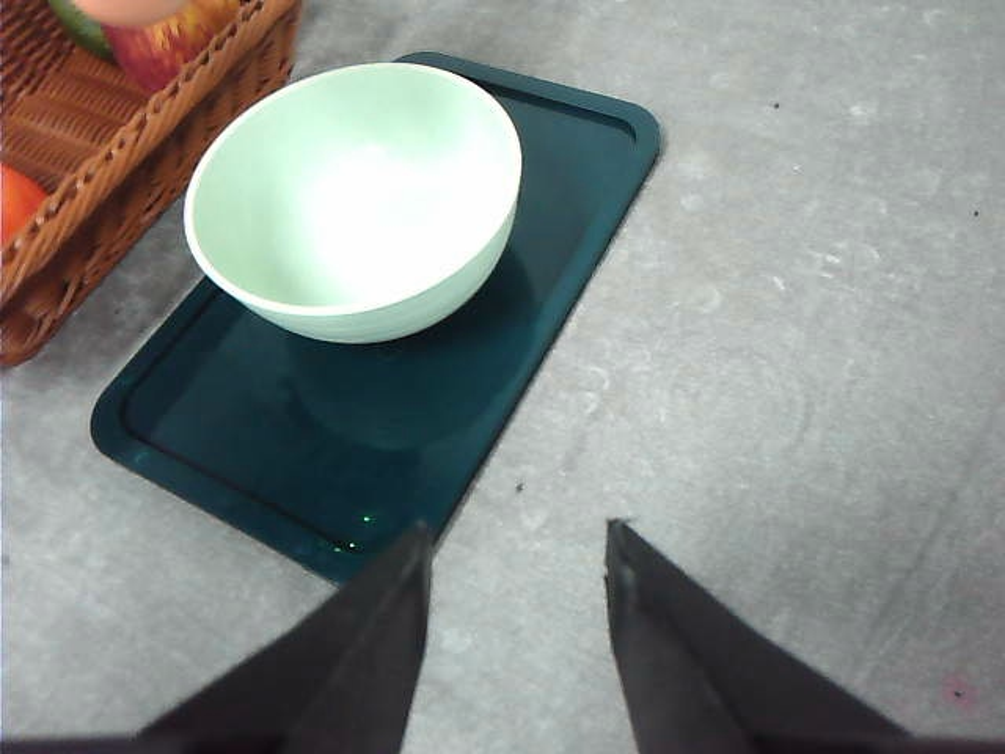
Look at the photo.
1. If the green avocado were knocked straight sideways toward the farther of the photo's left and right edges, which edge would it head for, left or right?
right
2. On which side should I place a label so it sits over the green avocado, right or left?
left
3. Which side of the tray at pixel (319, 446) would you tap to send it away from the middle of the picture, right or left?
right
